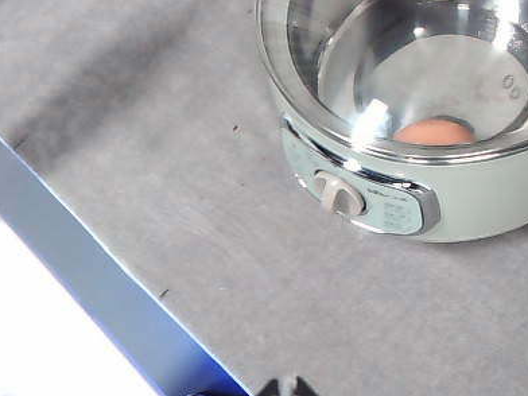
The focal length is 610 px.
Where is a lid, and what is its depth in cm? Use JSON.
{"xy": [406, 76], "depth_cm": 47.9}
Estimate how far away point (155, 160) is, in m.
0.537
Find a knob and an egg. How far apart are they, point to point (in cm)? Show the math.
Knob: pixel (340, 198), depth: about 39.4 cm
Egg: pixel (435, 131), depth: about 45.4 cm
Difference across the image: about 9.6 cm
Depth difference = 45.4 - 39.4 = 6.0 cm
Straight-line distance = sqrt(difference across the image^2 + depth difference^2) = sqrt(9.6^2 + 6.0^2) = 11.3 cm
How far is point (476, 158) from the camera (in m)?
0.333
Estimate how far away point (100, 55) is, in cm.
58.8
